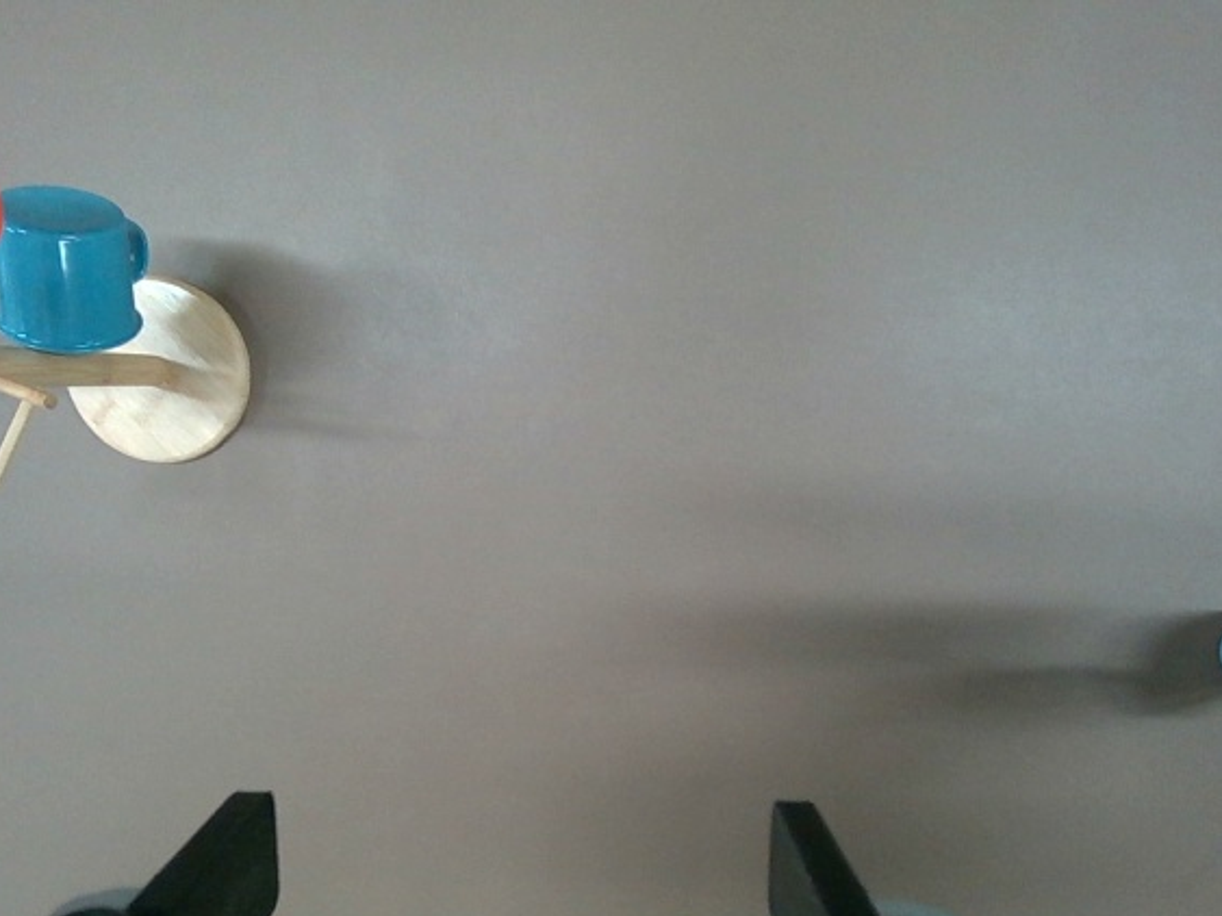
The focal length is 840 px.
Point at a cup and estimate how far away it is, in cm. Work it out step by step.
Position in the image: (72, 255)
Endpoints: (71, 189), (71, 352)
Size in pixels = 352 - 189 = 163 px
Real size ≈ 8.9 cm
Distance = focal length * real size / size in pixels = 840 * 8.9 / 163 = 45.9 cm
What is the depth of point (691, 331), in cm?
59.9
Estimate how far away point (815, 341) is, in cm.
59.9
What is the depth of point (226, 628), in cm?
64.6
